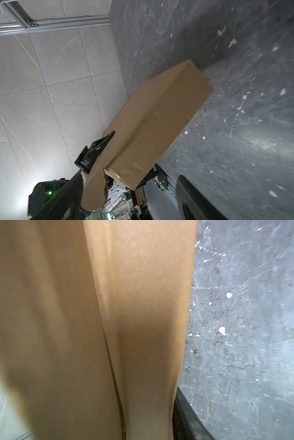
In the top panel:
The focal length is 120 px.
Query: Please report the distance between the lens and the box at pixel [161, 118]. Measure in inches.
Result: 6 in
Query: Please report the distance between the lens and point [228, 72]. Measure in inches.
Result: 8 in
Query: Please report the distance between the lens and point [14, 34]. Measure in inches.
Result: 21 in
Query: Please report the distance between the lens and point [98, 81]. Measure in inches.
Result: 29 in
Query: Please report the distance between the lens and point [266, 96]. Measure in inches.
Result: 7 in
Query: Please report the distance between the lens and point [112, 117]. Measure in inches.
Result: 31 in
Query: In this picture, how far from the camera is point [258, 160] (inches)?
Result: 8 in
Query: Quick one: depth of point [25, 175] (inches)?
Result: 24 in
